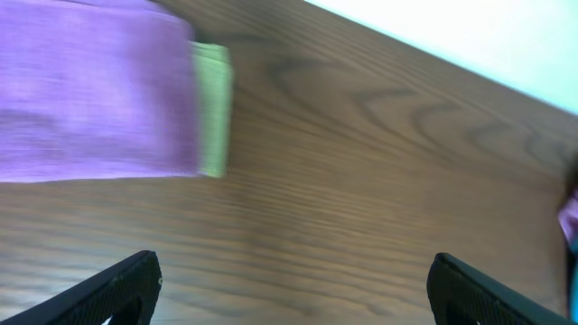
Does the green cloth at pixel (211, 62) lie on the left-hand or right-hand side of the gripper?
[A] right [B] left
B
Gripper needs to go left or right to reach the lilac microfibre cloth at pixel (99, 121)?
[A] left [B] right
A
How far to go forward till I'm level with the green cloth at pixel (211, 62)?
[A] 12.2 cm [B] 20.2 cm
B
Tell me the distance from the viewpoint to the lilac microfibre cloth at pixel (99, 121).
[A] 37.6 cm [B] 5.8 cm [C] 20.1 cm [D] 10.8 cm
C
Check the wrist cam and decide if the hand goes up or down to aim at the green cloth at pixel (211, 62).
[A] up [B] down
A
